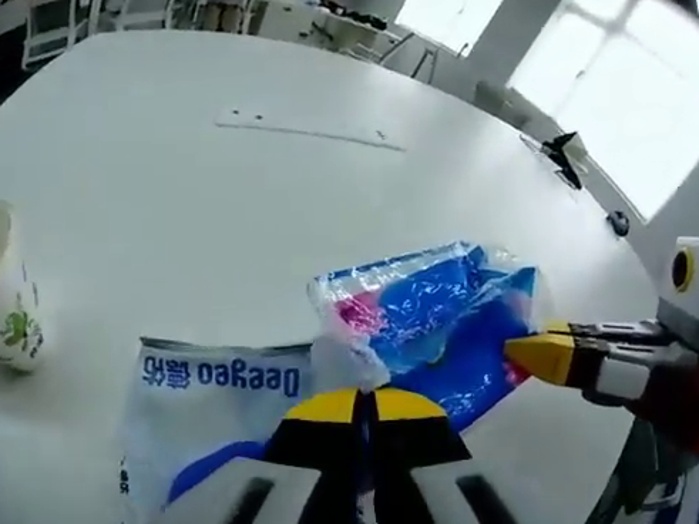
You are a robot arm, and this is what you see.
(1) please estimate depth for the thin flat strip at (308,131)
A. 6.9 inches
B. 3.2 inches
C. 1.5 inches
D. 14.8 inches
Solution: D.
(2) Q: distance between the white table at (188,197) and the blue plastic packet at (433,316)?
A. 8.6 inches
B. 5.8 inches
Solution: A.
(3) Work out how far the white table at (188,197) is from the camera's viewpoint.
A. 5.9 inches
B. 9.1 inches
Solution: B.
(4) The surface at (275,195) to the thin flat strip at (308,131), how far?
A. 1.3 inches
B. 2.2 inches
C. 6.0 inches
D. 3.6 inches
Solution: C.
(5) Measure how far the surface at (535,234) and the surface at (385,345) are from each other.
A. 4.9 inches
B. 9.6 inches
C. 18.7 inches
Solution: C.
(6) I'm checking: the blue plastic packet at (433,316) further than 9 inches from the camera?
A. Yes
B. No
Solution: B.
